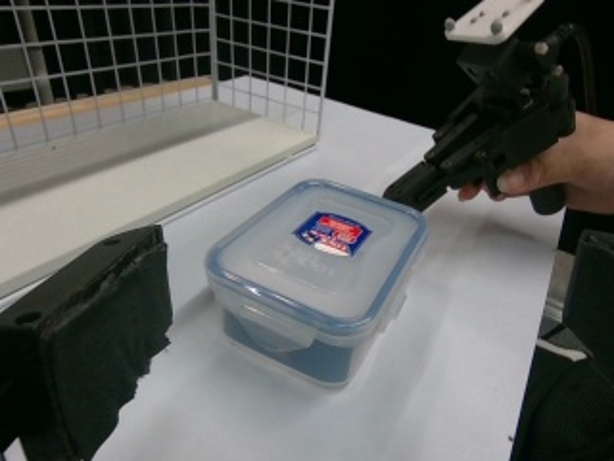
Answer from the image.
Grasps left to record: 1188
> Compute the depth difference, the spot at (599, 187) minus the box @ (319, 275). Tell me briefly.
About 7.9cm further away.
> Depth estimate for the spot at (442, 271), please. Tell me briefly.
The camera is 29.5cm from the spot at (442, 271).
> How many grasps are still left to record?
1188 grasps
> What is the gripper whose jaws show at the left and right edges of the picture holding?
It isn't holding anything; its jaws are open and empty.
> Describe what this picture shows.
A clear plastic container with a blue-rimmed lid and a red and blue label sits on a white surface near a white wire rack, while a hand holds a black gripper device beside it.
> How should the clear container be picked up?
Grip it firmly by opposite sides of its body, keeping it level and not pulling on the lid's clips.
> Camera distance of the spot at (386, 314)? Tell me briefly.
Close to 20.5cm.
